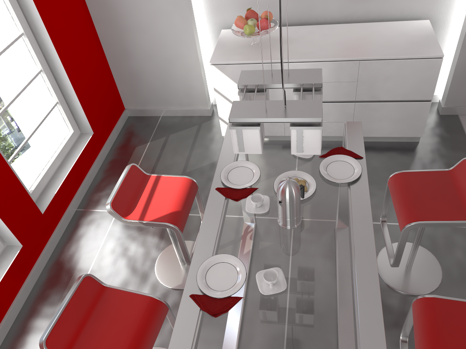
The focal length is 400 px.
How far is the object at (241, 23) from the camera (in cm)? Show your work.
Edge pixels: (237, 16), (247, 24)
Physical span ≈ 10.4 cm
Apparent span = sqrt((247 - 237)^2 + (24 - 16)^2) = 13 px
Distance = focal length * physical span / apparent span = 400 * 10.4 / 13 = 320.0 cm
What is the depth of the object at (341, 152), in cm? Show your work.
Edge pixels: (319, 156), (363, 157)
Physical span ≈ 23.8 cm
Apparent span = sqrt((363 - 319)^2 + (157 - 156)^2) = 44 px
Distance = focal length * physical span / apparent span = 400 * 23.8 / 44 = 216.4 cm
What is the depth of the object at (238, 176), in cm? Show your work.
Edge pixels: (220, 174), (260, 174)
Physical span ≈ 21.4 cm
Apparent span = 260 - 220 = 40 px
Distance = focal length * physical span / apparent span = 400 * 21.4 / 40 = 214.0 cm
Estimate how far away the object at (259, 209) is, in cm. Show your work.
Edge pixels: (245, 204), (269, 204)
Physical span ≈ 12.0 cm
Apparent span = 269 - 245 = 24 px
Distance = focal length * physical span / apparent span = 400 * 12.0 / 24 = 200.0 cm
